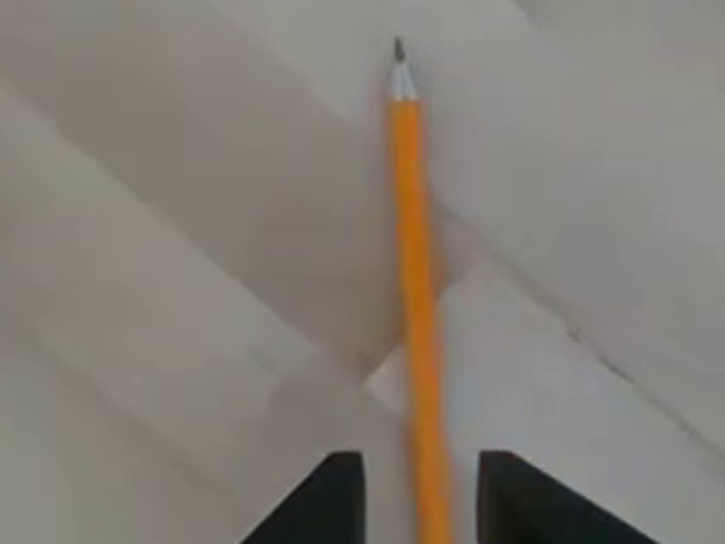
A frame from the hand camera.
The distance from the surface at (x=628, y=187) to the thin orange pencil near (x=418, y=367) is 68 mm.
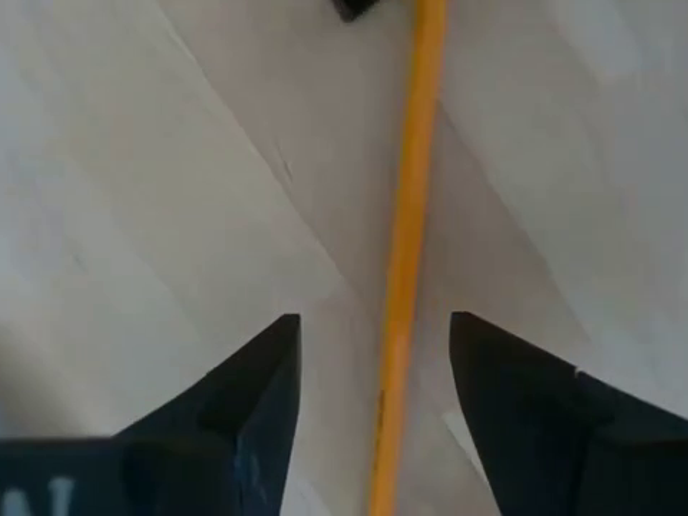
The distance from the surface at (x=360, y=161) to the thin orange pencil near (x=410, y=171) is 14 mm.
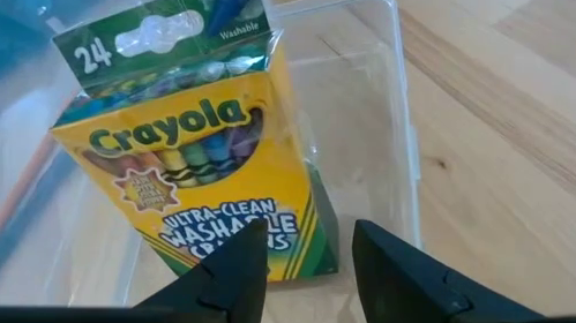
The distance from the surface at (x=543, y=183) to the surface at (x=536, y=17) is 107 mm.
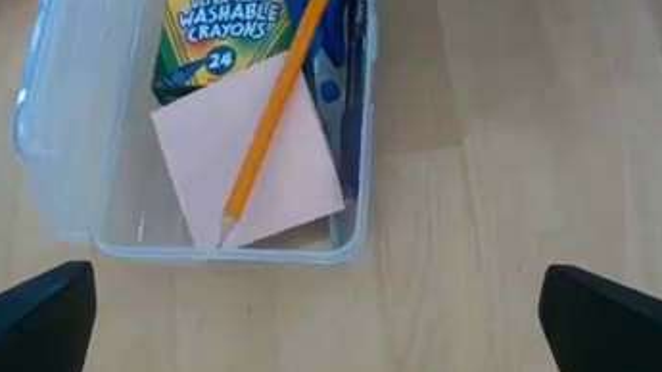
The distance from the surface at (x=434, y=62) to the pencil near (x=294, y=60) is 77 mm.
